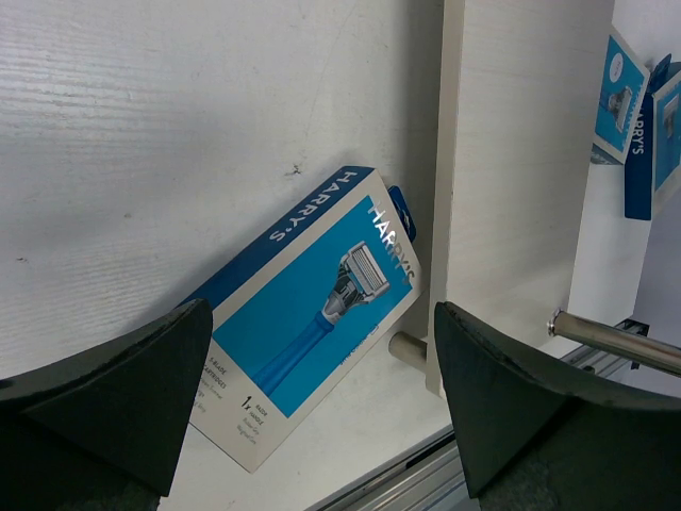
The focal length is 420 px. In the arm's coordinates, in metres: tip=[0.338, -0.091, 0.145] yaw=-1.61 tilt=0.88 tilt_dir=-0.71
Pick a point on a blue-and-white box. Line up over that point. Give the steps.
Blue-and-white box: pixel (311, 295)
Where the gripper would land: (203, 246)
Error right in the picture ~ 0.056 m
Error up in the picture ~ -0.033 m
Picture right, in the arm's axes = (cos(yaw), sin(yaw)) = (cos(-1.61), sin(-1.61)) = (-0.039, -0.999)
Picture up, in the arm's axes = (-sin(yaw), cos(yaw)) = (0.999, -0.039)
Move = error right * picture right + error up * picture up = 0.056 * (-0.039, -0.999) + (-0.033) * (0.999, -0.039) = (-0.035, -0.055) m
Target = tip + move = (0.338, -0.091) + (-0.035, -0.055) = (0.303, -0.146) m
Length of the move = sqrt((-0.035)**2 + (-0.055)**2) = 0.065 m
Lined up to begin with (within 0.02 m)? 0.065 >= 0.02, so no
